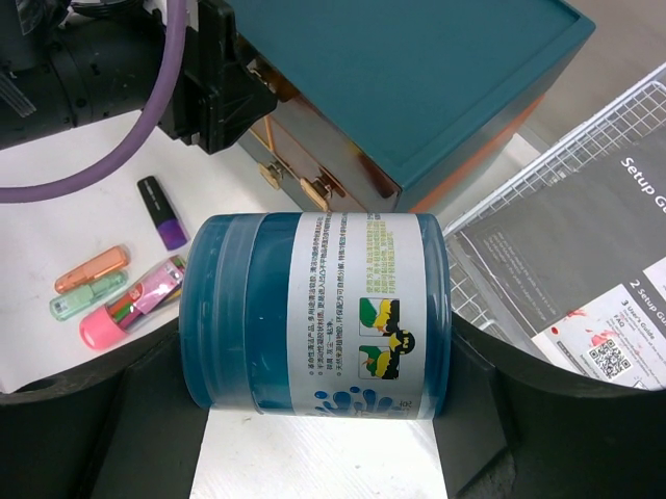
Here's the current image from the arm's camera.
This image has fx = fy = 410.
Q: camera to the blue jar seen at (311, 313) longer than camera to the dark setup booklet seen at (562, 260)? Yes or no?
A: no
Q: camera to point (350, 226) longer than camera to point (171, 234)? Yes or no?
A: no
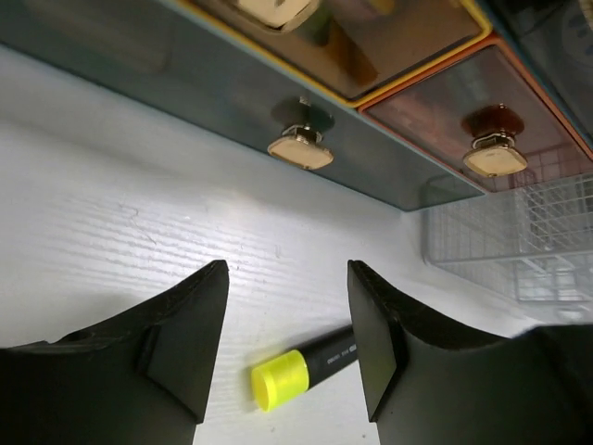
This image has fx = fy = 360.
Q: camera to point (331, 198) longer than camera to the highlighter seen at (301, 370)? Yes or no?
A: yes
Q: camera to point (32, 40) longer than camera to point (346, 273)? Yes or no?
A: no
